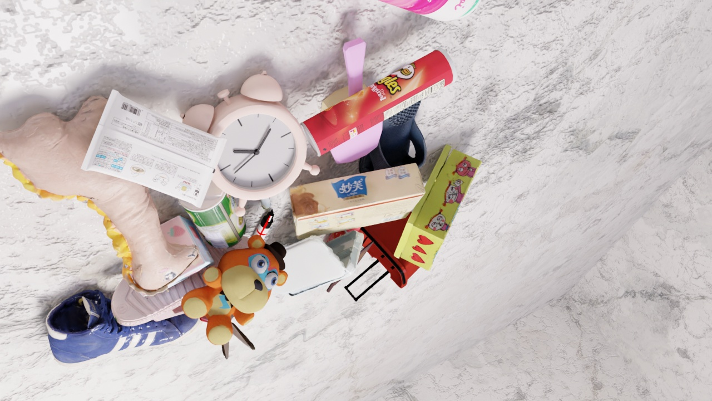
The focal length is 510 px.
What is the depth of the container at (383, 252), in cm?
108.1
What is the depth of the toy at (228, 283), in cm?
77.9
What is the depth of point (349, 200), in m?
0.82
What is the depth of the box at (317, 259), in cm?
95.0
